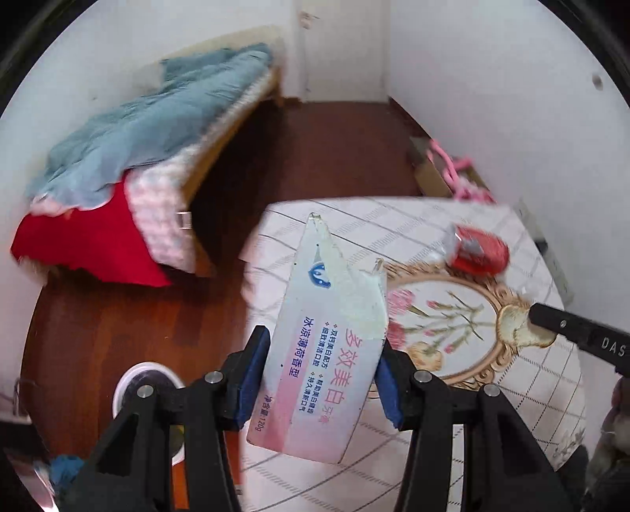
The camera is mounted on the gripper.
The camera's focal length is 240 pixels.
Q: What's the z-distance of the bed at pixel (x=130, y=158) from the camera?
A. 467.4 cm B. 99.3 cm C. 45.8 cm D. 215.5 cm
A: C. 45.8 cm
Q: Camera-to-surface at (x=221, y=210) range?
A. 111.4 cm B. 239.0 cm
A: A. 111.4 cm
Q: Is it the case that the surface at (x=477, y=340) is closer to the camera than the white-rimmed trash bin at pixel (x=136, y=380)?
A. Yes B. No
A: A. Yes
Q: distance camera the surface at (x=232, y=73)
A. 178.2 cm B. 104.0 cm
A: B. 104.0 cm
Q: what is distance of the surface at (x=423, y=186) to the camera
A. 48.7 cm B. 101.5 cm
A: B. 101.5 cm
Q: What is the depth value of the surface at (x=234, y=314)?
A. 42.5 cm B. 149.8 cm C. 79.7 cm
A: C. 79.7 cm
